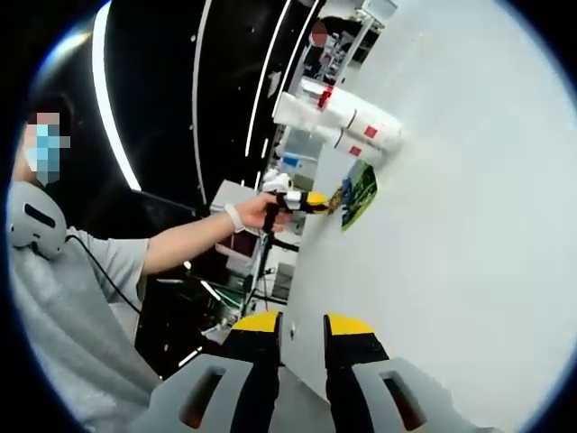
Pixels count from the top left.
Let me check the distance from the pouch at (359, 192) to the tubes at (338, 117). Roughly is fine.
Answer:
roughly 137 millimeters
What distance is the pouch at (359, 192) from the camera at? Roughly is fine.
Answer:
roughly 311 millimeters
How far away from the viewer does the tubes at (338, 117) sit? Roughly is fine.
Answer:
roughly 214 millimeters
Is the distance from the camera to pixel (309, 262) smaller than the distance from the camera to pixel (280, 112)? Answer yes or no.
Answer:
no
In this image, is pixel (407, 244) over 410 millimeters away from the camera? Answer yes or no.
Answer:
no
